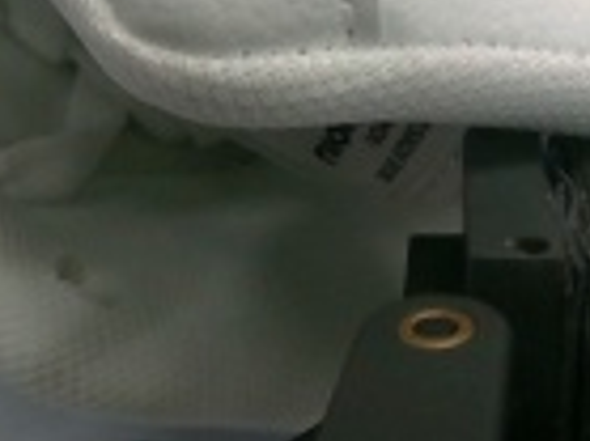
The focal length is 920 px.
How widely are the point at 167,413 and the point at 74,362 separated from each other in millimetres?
16

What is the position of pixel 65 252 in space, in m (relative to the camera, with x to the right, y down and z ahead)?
(-0.031, 0.004, 0.138)

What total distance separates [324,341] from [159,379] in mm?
29

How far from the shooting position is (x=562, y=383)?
0.083m

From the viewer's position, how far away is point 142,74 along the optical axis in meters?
0.094

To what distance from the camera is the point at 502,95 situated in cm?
9.3

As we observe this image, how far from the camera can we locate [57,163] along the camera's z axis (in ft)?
0.462

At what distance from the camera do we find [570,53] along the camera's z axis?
93 millimetres

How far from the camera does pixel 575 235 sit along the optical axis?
0.089 metres

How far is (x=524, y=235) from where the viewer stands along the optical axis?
0.276 feet

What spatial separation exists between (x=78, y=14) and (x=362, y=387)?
49 millimetres

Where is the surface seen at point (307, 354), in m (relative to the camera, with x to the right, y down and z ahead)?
(0.003, 0.022, 0.152)

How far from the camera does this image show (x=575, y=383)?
0.085 meters

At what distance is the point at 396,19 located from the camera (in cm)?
9.2

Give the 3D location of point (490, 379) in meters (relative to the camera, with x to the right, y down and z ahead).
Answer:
(0.015, 0.012, 0.069)
